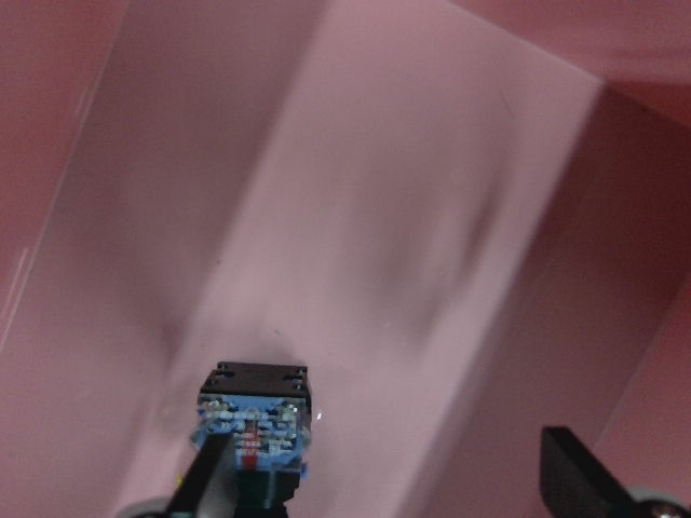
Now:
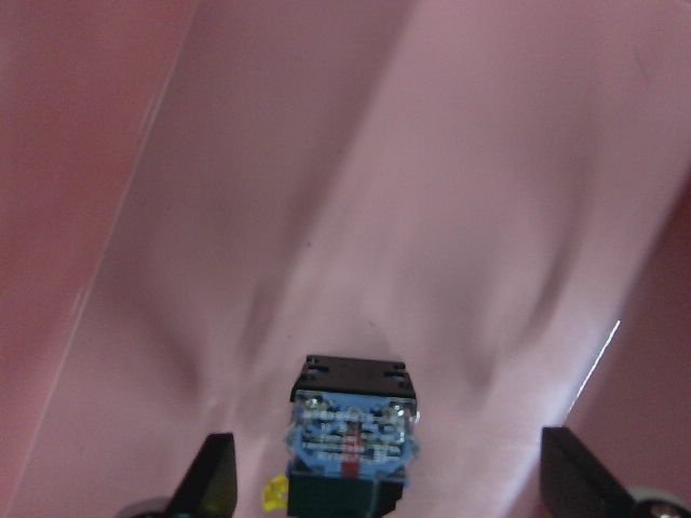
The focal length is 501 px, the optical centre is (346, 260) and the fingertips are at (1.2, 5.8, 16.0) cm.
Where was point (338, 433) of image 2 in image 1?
[237, 431]
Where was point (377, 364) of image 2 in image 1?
[280, 368]
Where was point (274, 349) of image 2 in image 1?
[189, 357]
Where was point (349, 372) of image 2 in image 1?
[252, 376]
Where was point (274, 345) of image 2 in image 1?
[188, 354]
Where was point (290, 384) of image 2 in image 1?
[198, 388]
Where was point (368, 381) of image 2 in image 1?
[267, 384]
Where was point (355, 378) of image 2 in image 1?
[256, 381]
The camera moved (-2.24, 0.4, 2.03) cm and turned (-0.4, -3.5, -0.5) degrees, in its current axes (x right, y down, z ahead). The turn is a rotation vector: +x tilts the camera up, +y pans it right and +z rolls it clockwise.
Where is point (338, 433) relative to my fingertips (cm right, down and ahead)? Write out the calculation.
Match in image 1: (237, 431)
Lens distortion: small
With the camera's turn undone = (237, 431) rotated by (0.4, 3.5, 0.5) degrees = (267, 424)
Shift in x = 267 − 338 = -71 px
Pixels from centre = 267 − 346 = -79 px
Depth = (focal length × move right − pixels from centre × move ahead) / shift = (501 × (-2.24) − (-79) × 2.03) / (-71) = (-1122.24 − (-160.37)) / (-71) = -961.87 / (-71) = 13.5 cm
Right of the camera = (x − centre x) × depth / focal length = (338 − 346) × 13.5 / 501 = -0.2 cm
Down from the camera = (y − centre y) × depth / focal length = (433 − 260) × 13.5 / 501 = 4.7 cm
From the fingertips = (right, down, depth) − fingertips = (-0.2, 4.7, 13.5) − (1.2, 5.8, 16.0) = (-1.4, -1.1, -2.5) cm
Between the fingers? maybe
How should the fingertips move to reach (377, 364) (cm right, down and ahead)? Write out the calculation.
Match in image 1: (280, 368)
Lens distortion: small
With the camera's turn undone = (280, 368) rotated by (0.4, 3.5, 0.5) degrees = (310, 363)
Shift in x = 310 − 377 = -67 px
Pixels from centre = 310 − 346 = -36 px
Depth = (focal length × move right − pixels from centre × move ahead) / shift = (501 × (-2.24) − (-36) × 2.03) / (-67) = (-1122.24 − (-73.08)) / (-67) = -1049.16 / (-67) = 15.7 cm
Right of the camera = (x − centre x) × depth / focal length = (377 − 346) × 15.7 / 501 = 1.0 cm
Down from the camera = (y − centre y) × depth / focal length = (364 − 260) × 15.7 / 501 = 3.3 cm
From the fingertips = (right, down, depth) − fingertips = (1.0, 3.3, 15.7) − (1.2, 5.8, 16.0) = (-0.2, -2.5, -0.3) cm
Between the fingers? no
